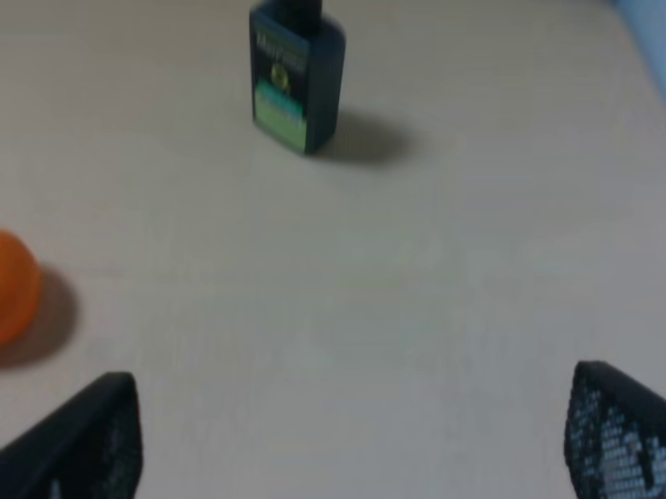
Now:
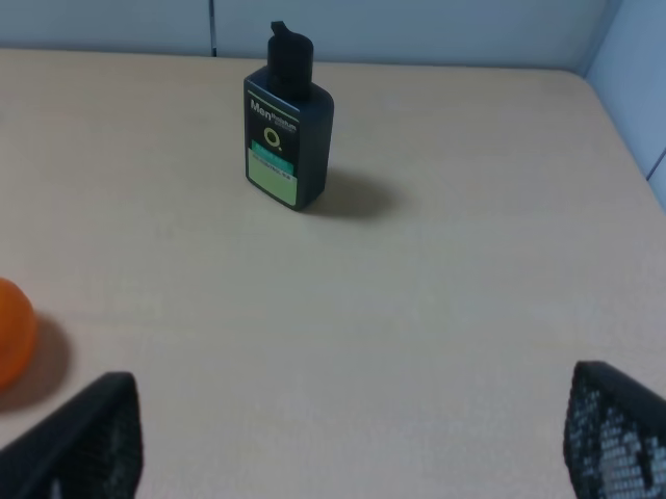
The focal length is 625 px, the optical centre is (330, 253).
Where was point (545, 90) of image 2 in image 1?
[571, 21]
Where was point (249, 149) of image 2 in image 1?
[256, 90]
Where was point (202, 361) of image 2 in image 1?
[211, 314]
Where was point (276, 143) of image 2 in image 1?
[284, 82]
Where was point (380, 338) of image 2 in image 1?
[395, 289]
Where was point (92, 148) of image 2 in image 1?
[89, 88]
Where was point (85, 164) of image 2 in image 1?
[83, 106]
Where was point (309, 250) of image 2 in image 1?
[320, 197]
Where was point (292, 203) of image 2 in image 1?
[302, 147]
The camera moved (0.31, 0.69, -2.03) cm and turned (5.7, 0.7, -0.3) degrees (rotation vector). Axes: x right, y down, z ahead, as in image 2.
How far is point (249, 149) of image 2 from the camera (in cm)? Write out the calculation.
In image 1: (256, 90)
Lens distortion: small
Without the rotation = (256, 90) rotated by (-5.7, -0.7, 0.3) degrees = (251, 154)
Shift in y = 154 - 149 = 5 px, too small to triangulate
Depth ≈ 49.7 cm
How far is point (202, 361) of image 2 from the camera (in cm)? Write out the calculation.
In image 1: (211, 314)
Lens distortion: small
Without the rotation = (211, 314) rotated by (-5.7, -0.7, 0.3) degrees = (201, 377)
Shift in y = 377 - 361 = 16 px
Pixels from centre = 377 - 253 = 124 px
Depth = (focal length * move down - pixels from centre * move ahead) / shift = (625 * 0.69 - 124 * (-2.03)) / 16 = (431.25 - (-251.72)) / 16 = 682.97 / 16 = 42.7 cm
